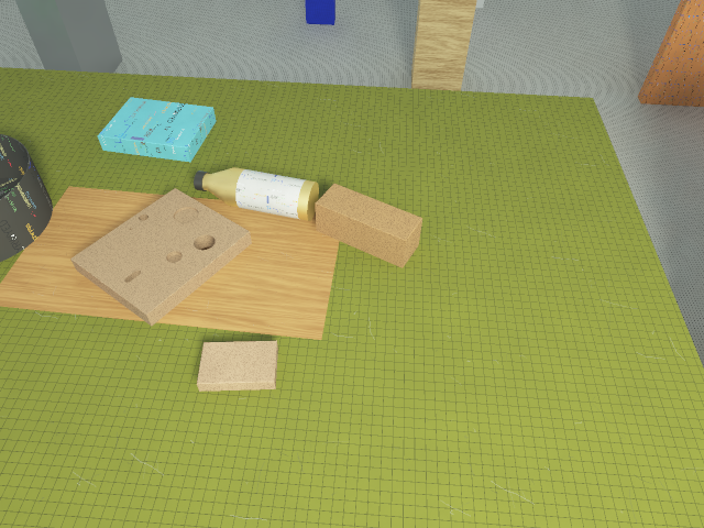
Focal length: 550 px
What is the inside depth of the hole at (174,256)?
7 mm

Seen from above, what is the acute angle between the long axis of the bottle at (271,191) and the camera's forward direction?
77°

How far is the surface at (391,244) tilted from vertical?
0°

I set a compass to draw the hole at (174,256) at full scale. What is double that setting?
21 mm

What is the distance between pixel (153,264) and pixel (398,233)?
330 mm

